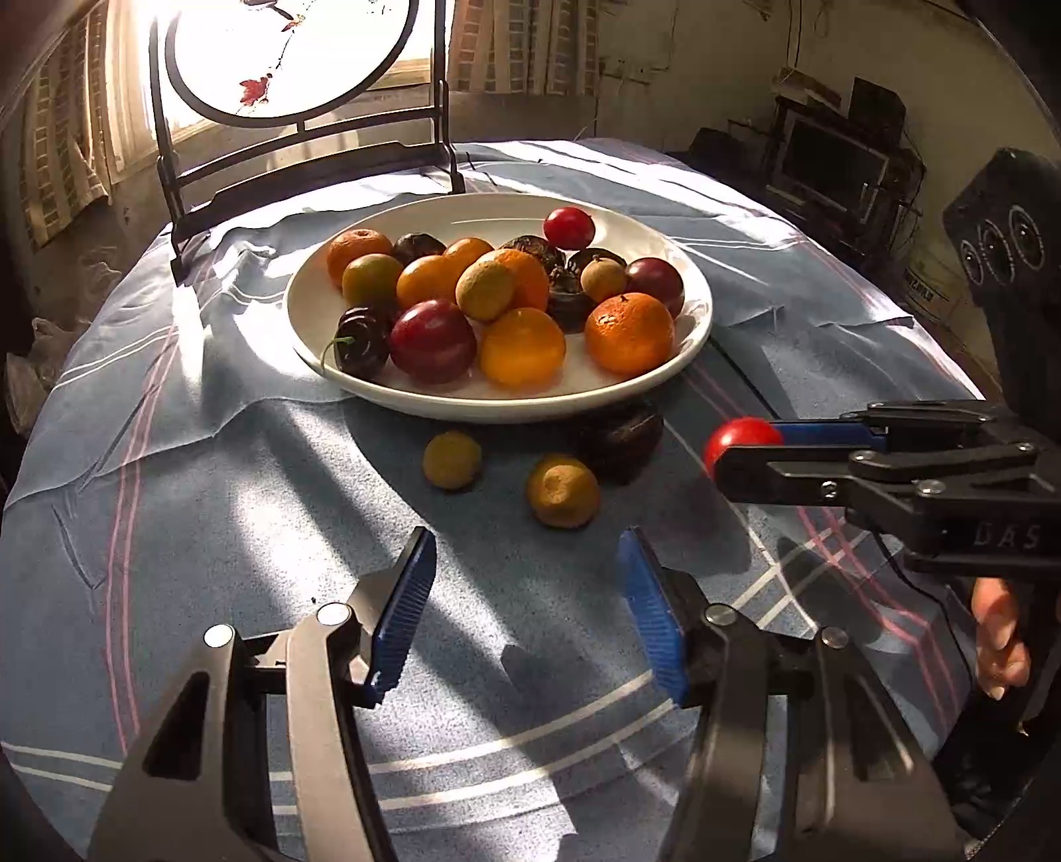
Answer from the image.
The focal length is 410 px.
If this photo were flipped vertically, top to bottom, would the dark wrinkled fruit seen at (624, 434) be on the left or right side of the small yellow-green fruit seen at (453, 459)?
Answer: right
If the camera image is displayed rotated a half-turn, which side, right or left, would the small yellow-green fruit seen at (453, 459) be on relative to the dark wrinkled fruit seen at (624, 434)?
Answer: right
